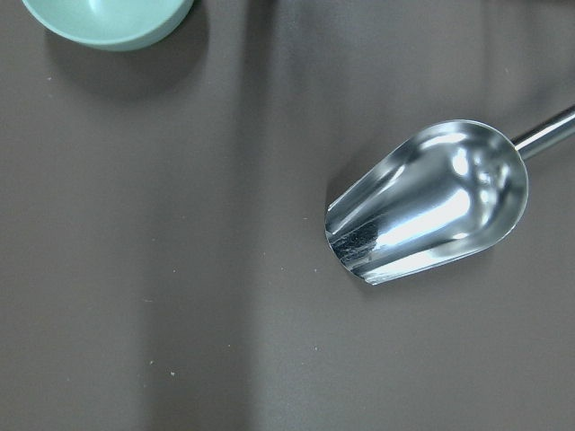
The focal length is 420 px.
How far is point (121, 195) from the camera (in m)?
0.338
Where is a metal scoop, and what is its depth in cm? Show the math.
Position in the image: (431, 202)
Edge pixels: (434, 125), (478, 251)
Size in pixels = √((478 - 434)² + (251 - 125)²) = 133 px
True size ≈ 9.7 cm
Depth = focal length · true size / size in pixels = 420 · 9.7 / 133 = 30.6 cm
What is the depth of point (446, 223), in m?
0.313
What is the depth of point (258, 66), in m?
0.338
